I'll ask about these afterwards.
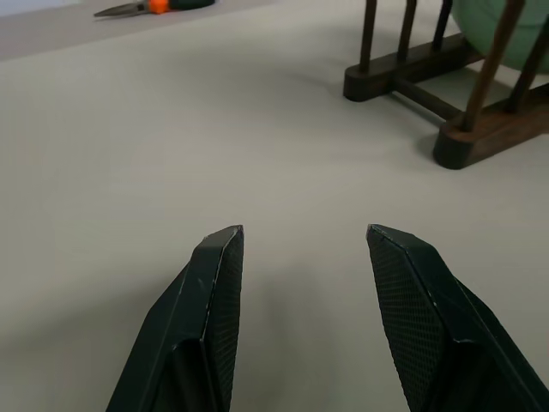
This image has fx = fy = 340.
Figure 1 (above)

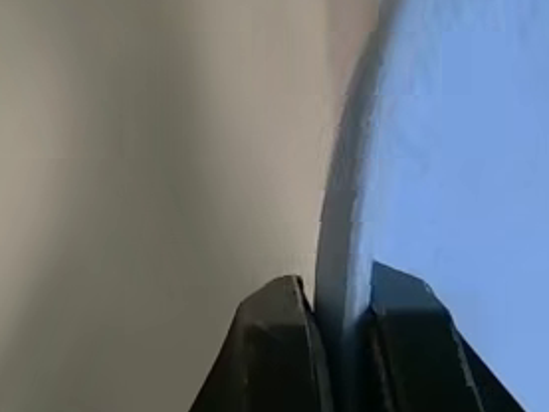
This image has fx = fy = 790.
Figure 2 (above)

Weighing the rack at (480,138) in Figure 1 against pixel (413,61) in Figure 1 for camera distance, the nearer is the rack at (480,138) in Figure 1.
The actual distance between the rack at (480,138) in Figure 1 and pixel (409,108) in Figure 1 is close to 6.5 centimeters.
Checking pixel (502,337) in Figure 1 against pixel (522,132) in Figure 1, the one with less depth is pixel (502,337) in Figure 1.
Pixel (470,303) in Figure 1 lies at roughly 6.4 centimeters from the camera.
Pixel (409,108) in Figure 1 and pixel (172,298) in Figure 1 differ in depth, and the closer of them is pixel (172,298) in Figure 1.
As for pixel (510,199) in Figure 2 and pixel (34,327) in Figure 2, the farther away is pixel (34,327) in Figure 2.
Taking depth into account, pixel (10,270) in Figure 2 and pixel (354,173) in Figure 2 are 17.9 centimeters apart.
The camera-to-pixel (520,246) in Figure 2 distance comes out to 13.3 centimeters.
